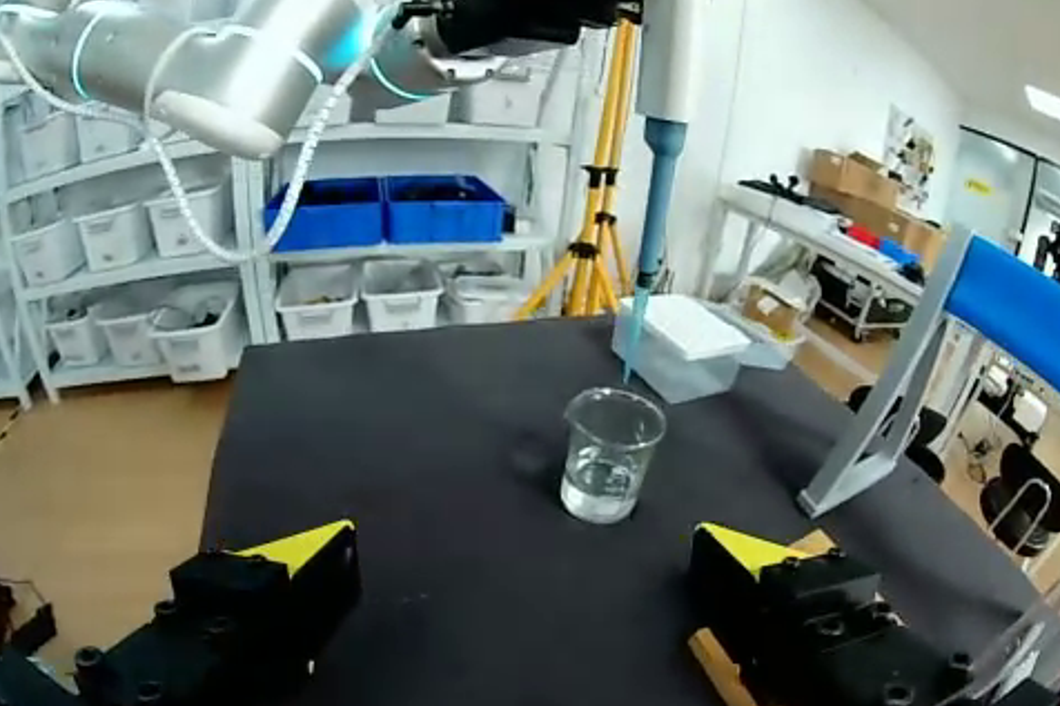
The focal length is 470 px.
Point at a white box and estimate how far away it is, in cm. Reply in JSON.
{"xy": [397, 279], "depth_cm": 195.4}
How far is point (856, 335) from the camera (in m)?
2.688
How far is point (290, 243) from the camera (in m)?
1.413
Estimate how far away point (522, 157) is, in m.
2.097
